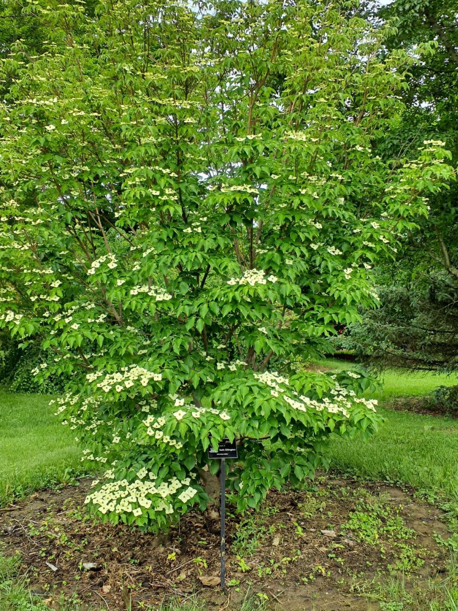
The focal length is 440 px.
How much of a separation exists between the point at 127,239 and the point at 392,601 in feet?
9.64

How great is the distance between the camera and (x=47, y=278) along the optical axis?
2.94 m

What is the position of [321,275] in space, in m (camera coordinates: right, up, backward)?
(0.65, 0.22, -3.10)

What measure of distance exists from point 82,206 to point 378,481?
12.1ft

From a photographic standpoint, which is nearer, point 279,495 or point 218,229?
point 218,229

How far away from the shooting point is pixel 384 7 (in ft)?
18.8

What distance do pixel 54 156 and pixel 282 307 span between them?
6.66 feet

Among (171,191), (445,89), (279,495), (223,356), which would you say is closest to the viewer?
(171,191)

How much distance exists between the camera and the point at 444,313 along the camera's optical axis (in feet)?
27.1

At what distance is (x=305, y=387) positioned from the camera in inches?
108

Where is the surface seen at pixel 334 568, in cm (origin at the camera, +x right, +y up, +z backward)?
(68, -170, -302)

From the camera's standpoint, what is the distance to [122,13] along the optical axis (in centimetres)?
289

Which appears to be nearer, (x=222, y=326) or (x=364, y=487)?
(x=222, y=326)

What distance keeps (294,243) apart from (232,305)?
631 mm

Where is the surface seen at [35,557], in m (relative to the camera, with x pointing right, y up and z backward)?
(-1.32, -1.70, -3.09)

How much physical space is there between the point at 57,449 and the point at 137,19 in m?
4.76

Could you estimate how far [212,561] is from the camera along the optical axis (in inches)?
121

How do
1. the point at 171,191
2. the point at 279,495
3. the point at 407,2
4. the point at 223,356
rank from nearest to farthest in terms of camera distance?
the point at 171,191 → the point at 223,356 → the point at 279,495 → the point at 407,2

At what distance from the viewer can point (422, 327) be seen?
27.9ft

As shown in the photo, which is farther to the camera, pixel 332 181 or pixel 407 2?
pixel 407 2

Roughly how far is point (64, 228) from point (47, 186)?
1.07 feet

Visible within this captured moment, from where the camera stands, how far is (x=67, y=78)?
3096mm

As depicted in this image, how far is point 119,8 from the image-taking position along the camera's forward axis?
2859 millimetres
